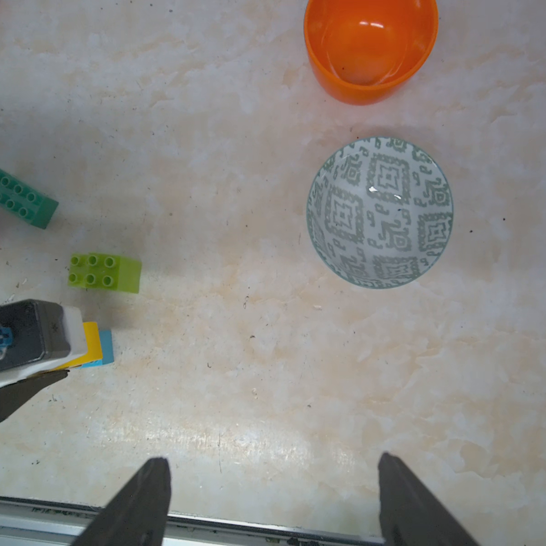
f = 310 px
hand move to the patterned bowl at (378,212):
Right 9.2 cm, then up 2.1 cm, then forward 21.9 cm
the orange bowl at (369,42) distance (gripper tips):
33.6 cm
